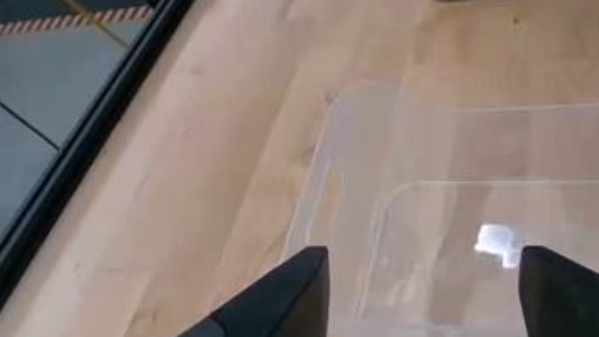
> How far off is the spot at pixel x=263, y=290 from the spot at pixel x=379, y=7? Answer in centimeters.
roughly 43.1 centimeters
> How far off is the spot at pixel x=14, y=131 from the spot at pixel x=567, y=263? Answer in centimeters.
roughly 247.9 centimeters
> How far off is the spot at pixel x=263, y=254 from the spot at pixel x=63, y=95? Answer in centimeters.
roughly 221.5 centimeters
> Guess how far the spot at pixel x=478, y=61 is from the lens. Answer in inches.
The depth is 15.4 inches.
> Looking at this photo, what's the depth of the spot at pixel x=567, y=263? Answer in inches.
Its depth is about 3.5 inches.
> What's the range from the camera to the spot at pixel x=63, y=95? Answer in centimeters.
Close to 234.1 centimeters.
